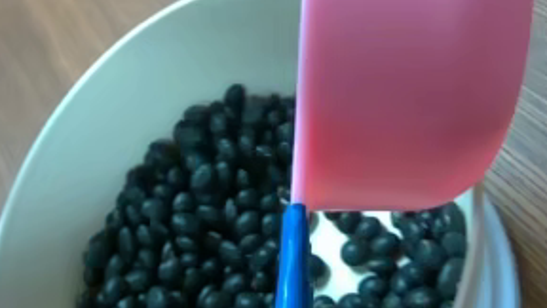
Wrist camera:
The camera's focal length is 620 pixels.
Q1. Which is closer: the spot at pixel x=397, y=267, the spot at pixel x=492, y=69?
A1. The spot at pixel x=492, y=69

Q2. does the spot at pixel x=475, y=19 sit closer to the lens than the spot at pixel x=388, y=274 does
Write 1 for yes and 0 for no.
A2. 1

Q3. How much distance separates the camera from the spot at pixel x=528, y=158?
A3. 24.2 centimeters

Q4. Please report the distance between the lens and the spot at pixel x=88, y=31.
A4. 43.6 centimeters

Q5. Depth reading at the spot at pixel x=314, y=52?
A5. 9.5 centimeters

